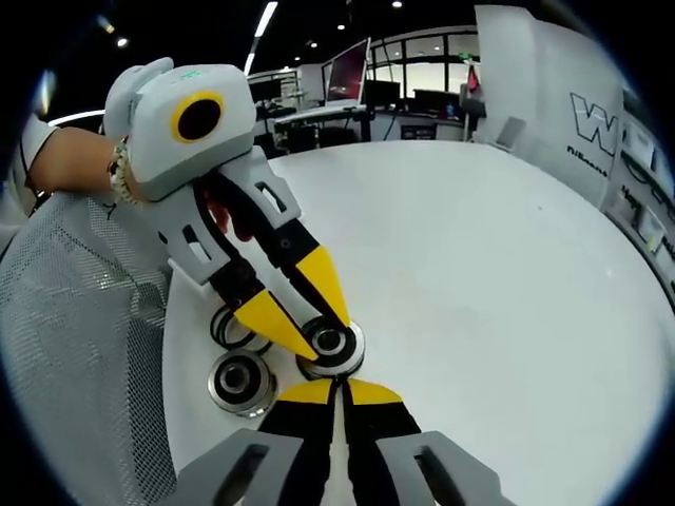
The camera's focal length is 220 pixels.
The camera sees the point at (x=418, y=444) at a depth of 0.050 m.
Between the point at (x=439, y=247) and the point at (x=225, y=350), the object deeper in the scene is the point at (x=439, y=247).
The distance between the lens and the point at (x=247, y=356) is 0.119 m.
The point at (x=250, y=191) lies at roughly 0.119 m from the camera.
